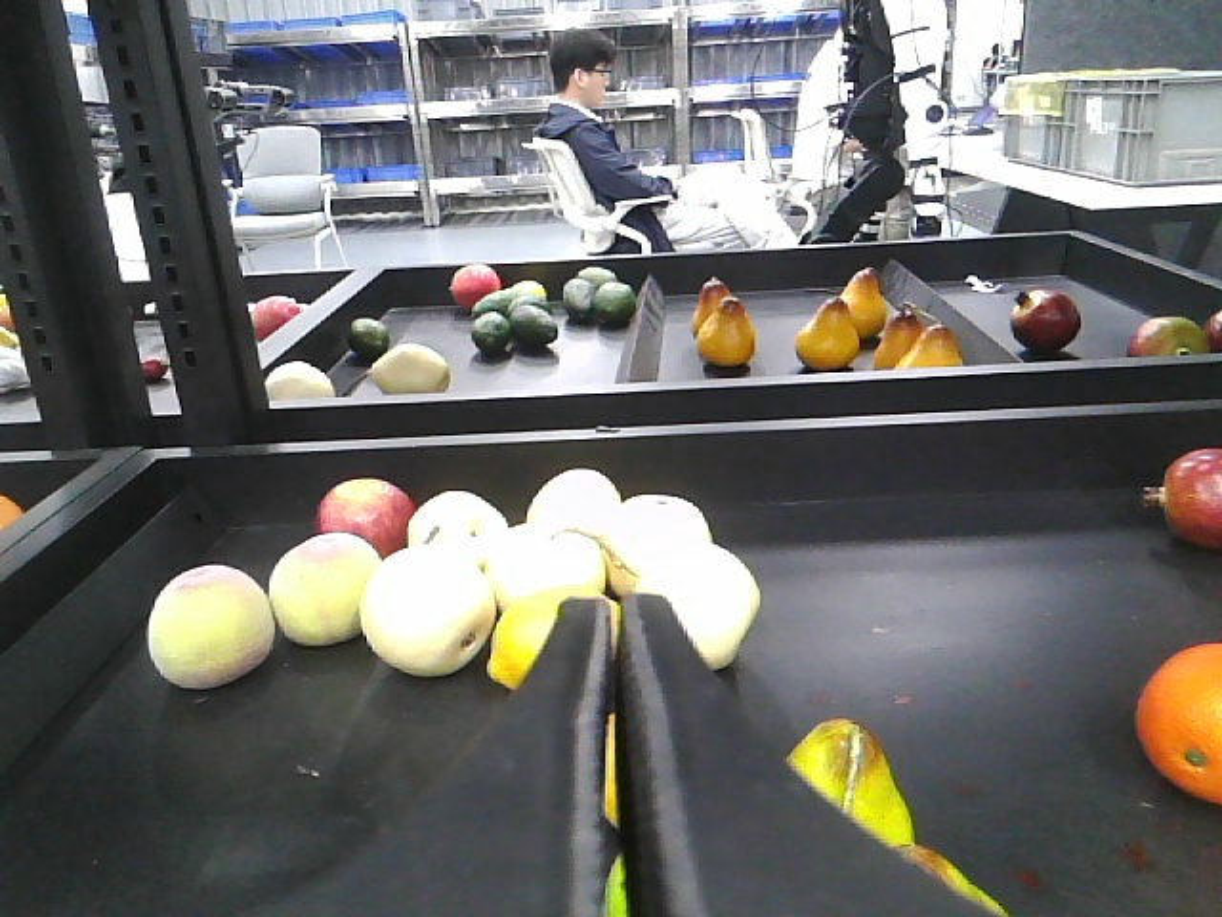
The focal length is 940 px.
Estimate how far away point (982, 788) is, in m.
0.496
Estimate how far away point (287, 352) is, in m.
1.140
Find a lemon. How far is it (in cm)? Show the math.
Pixel: (524, 629)
Edge pixels: (497, 681), (542, 591)
Size in the image = sqrt((542 - 497)**2 + (681 - 591)**2) = 101 px
Physical size ~ 6.0 cm
Distance from the camera = focal length * physical size / size in the image = 940 * 6.0 / 101 = 55.8 cm
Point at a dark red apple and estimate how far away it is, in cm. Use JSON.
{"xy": [1169, 335], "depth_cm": 100.9}
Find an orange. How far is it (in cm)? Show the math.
Pixel: (1180, 696)
Edge pixels: (1179, 652), (1179, 786)
Size in the image = 786 - 652 = 134 px
Physical size ~ 6.5 cm
Distance from the camera = focal length * physical size / size in the image = 940 * 6.5 / 134 = 45.6 cm
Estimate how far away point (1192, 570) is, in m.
0.683
